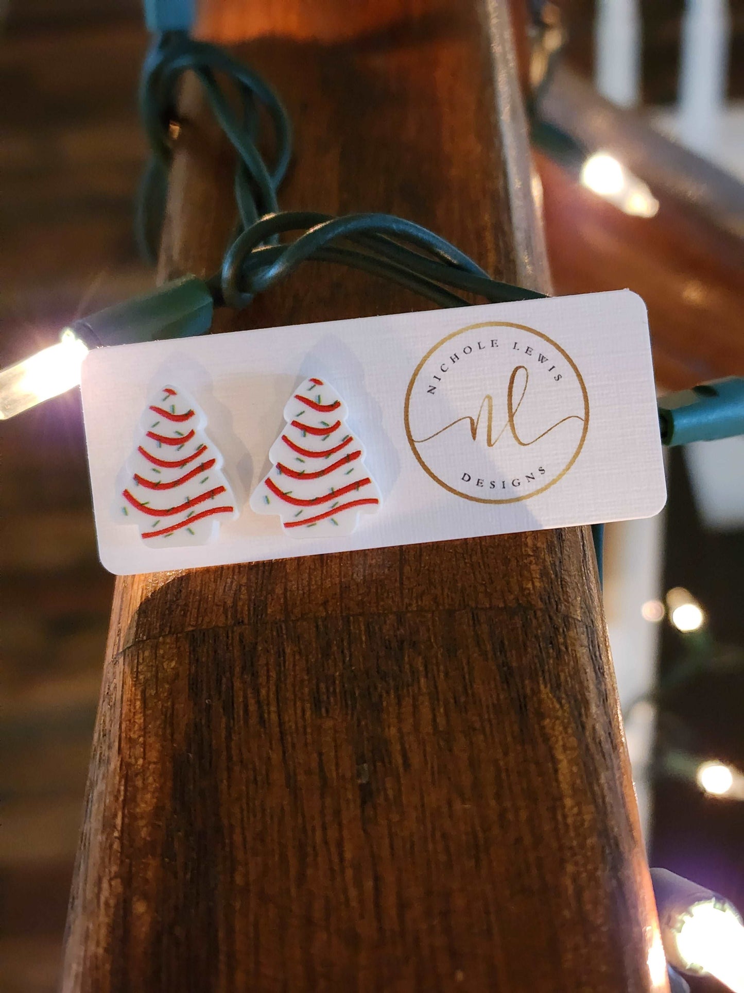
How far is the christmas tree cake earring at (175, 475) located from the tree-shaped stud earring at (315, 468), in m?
The distance is about 0.017 meters.
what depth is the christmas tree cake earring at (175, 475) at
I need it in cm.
Around 12.0 centimeters.
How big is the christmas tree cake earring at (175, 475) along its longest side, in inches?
Best guess, 0.8 inches.
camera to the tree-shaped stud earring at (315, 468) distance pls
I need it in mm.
About 120 millimeters from the camera.
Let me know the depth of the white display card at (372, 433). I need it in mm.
About 122 millimeters.
